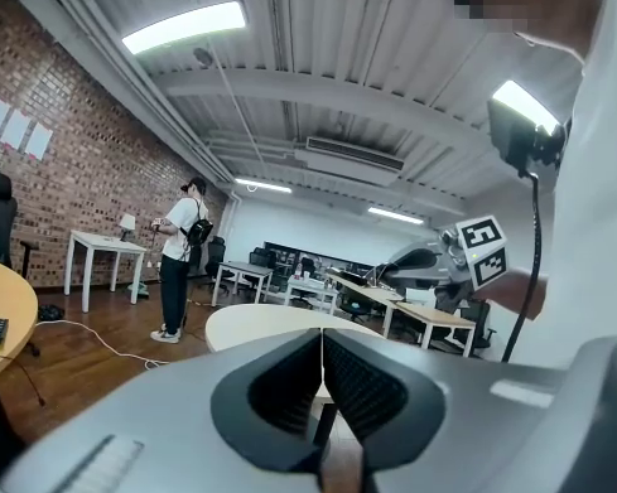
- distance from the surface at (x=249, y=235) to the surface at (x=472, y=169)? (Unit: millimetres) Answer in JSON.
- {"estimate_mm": 4154}
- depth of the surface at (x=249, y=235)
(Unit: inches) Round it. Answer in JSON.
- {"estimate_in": 161}
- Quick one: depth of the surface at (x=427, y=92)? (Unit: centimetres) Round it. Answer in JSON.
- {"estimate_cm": 115}
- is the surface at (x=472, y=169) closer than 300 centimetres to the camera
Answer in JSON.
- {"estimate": true}
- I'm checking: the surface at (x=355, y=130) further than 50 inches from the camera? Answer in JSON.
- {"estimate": true}
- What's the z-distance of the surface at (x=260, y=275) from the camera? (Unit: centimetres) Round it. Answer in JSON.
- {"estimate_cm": 265}
